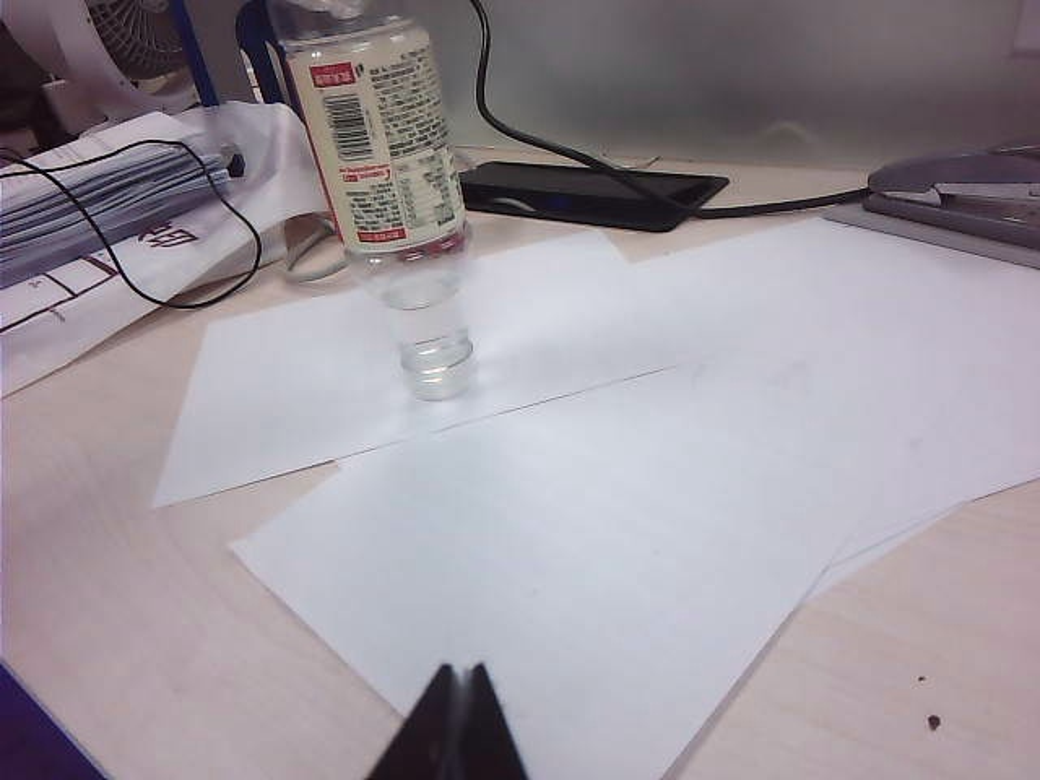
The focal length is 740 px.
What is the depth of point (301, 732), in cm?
25.1
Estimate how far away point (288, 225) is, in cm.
64.2
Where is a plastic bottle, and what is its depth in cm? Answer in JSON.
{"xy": [363, 72], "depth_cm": 30.7}
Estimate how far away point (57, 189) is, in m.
0.606
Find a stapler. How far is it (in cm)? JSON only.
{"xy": [977, 194], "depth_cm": 45.1}
